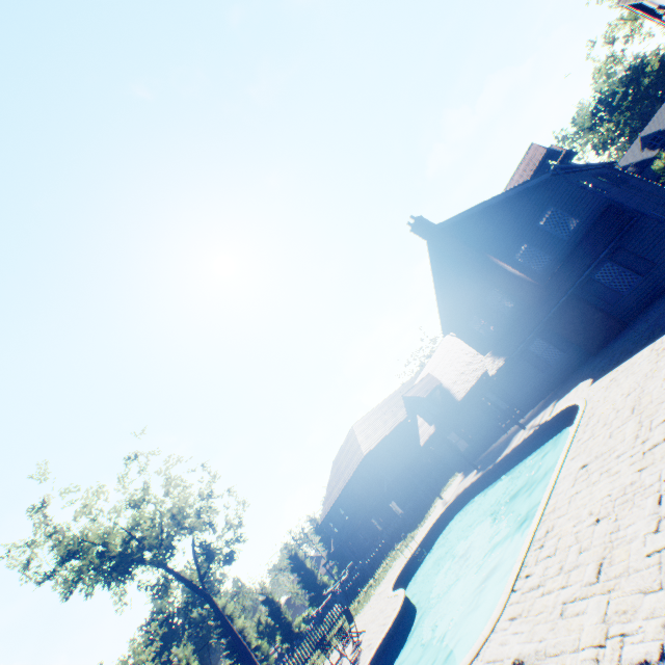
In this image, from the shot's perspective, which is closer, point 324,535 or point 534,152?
point 534,152

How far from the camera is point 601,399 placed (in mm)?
10992

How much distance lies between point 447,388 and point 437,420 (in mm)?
2638

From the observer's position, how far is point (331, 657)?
16219mm

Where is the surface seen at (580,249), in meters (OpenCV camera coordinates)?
(11.79, -3.93, 15.81)

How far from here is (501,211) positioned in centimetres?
1789

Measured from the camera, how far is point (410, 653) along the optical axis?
11617 millimetres

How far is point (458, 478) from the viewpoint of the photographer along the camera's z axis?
24.9 meters

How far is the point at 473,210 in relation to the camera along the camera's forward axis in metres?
18.5

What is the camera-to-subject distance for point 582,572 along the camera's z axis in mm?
5434

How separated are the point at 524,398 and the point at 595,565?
17.1 metres

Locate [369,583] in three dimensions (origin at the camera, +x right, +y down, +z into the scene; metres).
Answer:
(2.68, 18.22, 24.14)

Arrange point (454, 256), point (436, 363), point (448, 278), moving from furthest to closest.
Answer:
point (436, 363)
point (448, 278)
point (454, 256)

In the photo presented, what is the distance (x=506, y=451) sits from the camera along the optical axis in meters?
17.6

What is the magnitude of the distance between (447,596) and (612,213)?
66.7 ft

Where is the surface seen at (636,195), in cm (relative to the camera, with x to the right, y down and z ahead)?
(1725, -776, 1888)

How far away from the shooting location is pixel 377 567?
24.2 m

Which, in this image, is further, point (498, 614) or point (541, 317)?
point (541, 317)

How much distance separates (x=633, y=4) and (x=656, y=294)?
1931 centimetres

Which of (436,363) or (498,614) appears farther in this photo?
(436,363)

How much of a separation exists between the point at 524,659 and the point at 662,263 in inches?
655

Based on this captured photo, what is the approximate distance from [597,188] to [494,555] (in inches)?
763

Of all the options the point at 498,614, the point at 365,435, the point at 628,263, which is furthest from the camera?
the point at 365,435
